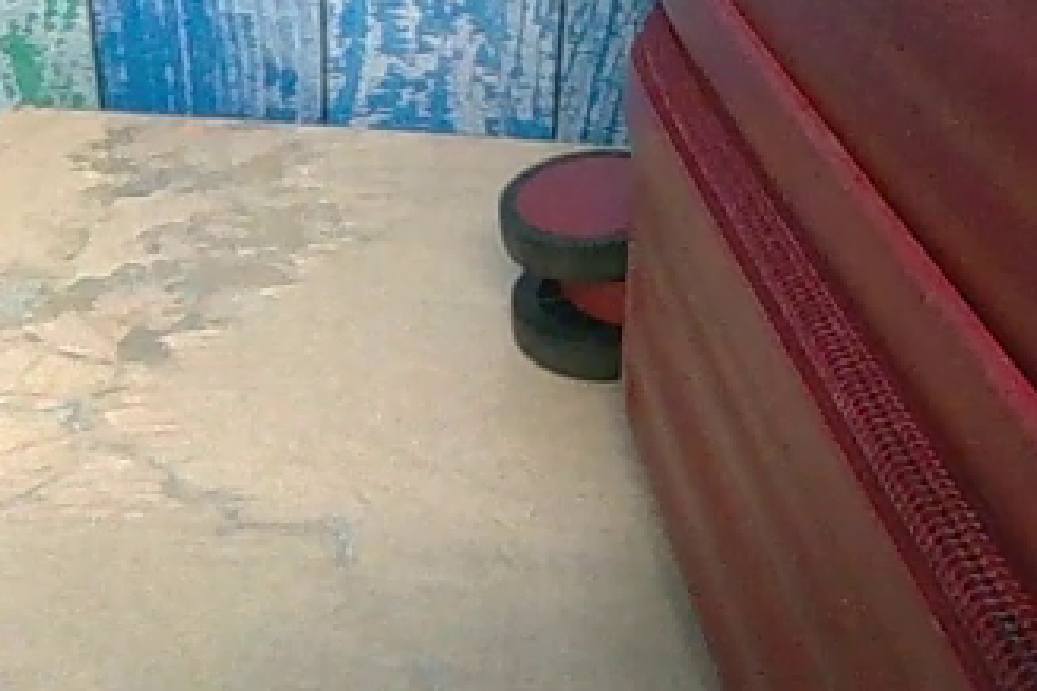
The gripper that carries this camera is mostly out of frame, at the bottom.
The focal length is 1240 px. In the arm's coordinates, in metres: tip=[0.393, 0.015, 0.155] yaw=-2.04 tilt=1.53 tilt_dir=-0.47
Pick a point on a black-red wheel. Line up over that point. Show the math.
Black-red wheel: pixel (569, 258)
Where the gripper would land: below the picture
Error right in the picture: about 0.010 m
Error up in the picture: about 0.221 m
Picture right, in the arm's axes = (cos(yaw), sin(yaw)) = (cos(-2.04), sin(-2.04)) = (-0.452, -0.892)
Picture up, in the arm's axes = (-sin(yaw), cos(yaw)) = (0.892, -0.452)
Move = error right * picture right + error up * picture up = 0.010 * (-0.452, -0.892) + 0.221 * (0.892, -0.452) = (0.193, -0.109) m
Goal = tip + move = (0.393, 0.015) + (0.193, -0.109) = (0.586, -0.094) m
Distance to move = sqrt(0.193^2 + (-0.109)^2) = 0.222 m
Already lined up (within 0.02 m)? 0.222 >= 0.02, so no
